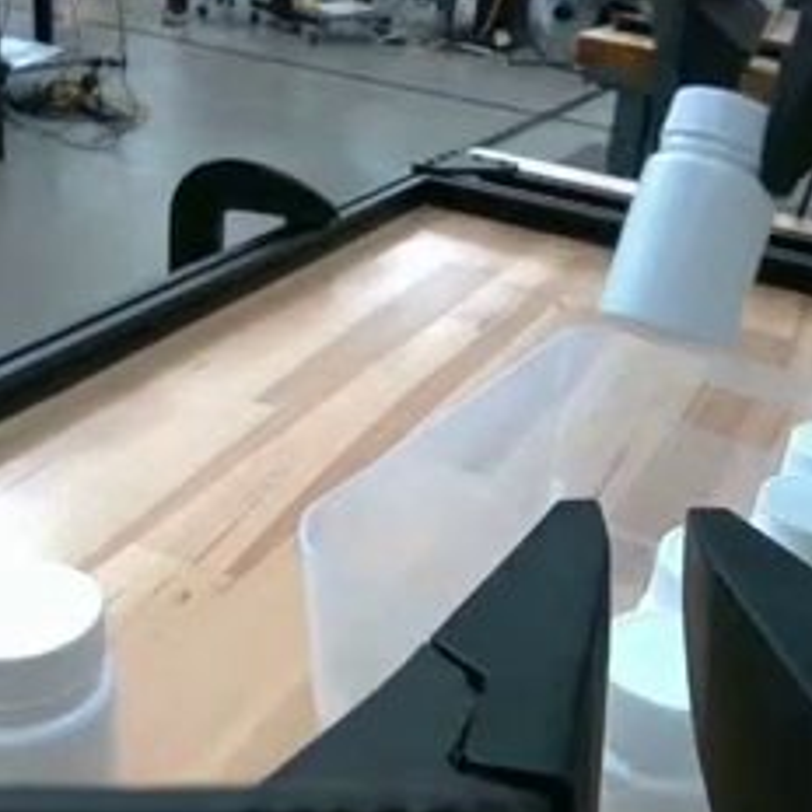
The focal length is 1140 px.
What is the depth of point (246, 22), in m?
5.17
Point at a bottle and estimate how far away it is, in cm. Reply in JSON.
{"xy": [698, 222], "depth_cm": 31.2}
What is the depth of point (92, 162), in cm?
367.0
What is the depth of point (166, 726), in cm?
32.1
